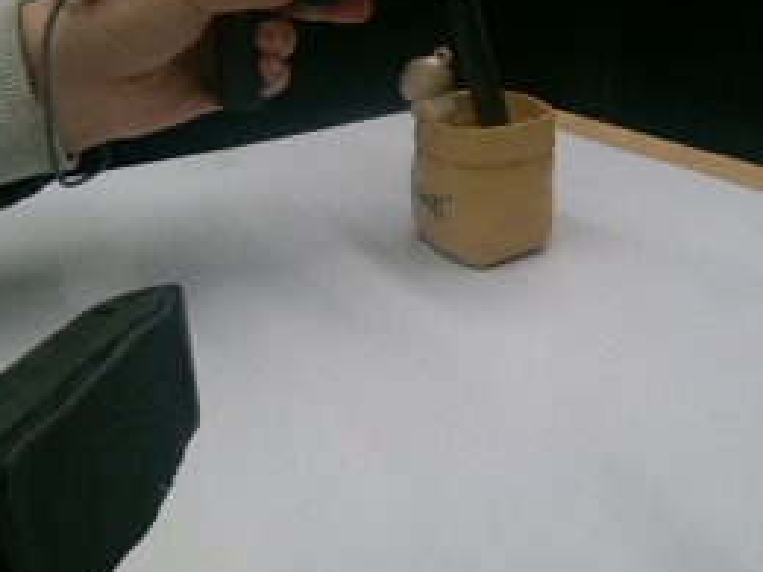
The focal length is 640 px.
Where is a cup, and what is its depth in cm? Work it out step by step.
Pixel: (482, 168)
Endpoints: (482, 127), (482, 268)
Apparent span = 268 - 127 = 141 px
Real span: about 7.5 cm
Depth = focal length * real span / apparent span = 640 * 7.5 / 141 = 34.0 cm
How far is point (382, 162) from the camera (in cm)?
50.4
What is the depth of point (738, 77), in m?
1.395
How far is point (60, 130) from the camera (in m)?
0.303
